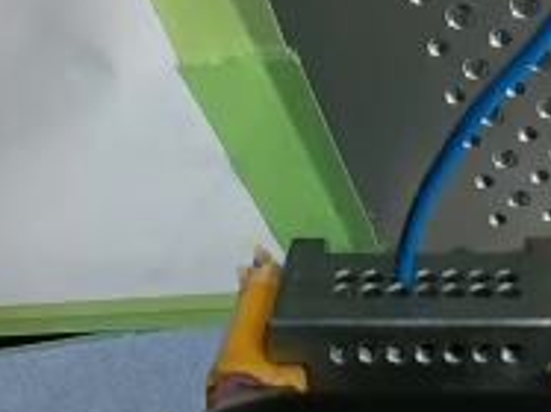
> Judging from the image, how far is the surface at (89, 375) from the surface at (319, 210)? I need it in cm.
About 19.2 cm apart.
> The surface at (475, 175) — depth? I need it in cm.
Around 31.4 cm.
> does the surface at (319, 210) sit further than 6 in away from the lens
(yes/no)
yes
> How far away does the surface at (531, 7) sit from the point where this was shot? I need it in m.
I'd say 0.260 m.
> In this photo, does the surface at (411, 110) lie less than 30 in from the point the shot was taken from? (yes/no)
yes
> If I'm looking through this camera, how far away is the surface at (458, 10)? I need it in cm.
26.8 cm or so.
